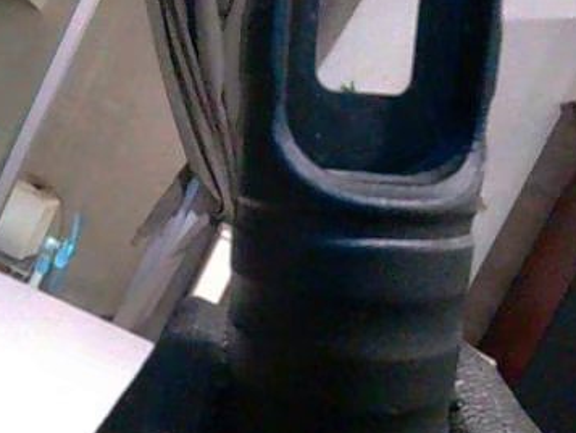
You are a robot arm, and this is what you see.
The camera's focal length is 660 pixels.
For this image, is the spot at (x=462, y=246) less than 30 mm away from the camera?
A) Yes
B) No
Answer: B
Distance of the spot at (x=465, y=201) from the lens?
A) 103 mm
B) 62 mm
Answer: B
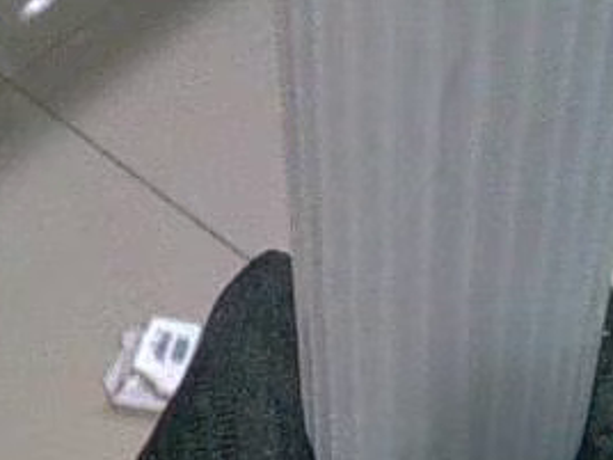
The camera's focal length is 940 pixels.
For this image, is the spot at (x=234, y=239) less than 440 mm away from the camera?
A) Yes
B) No
Answer: B
Distance of the spot at (x=604, y=280) from the lens?
A) 39 mm
B) 25 mm
C) 96 mm
D) 61 mm
Answer: D
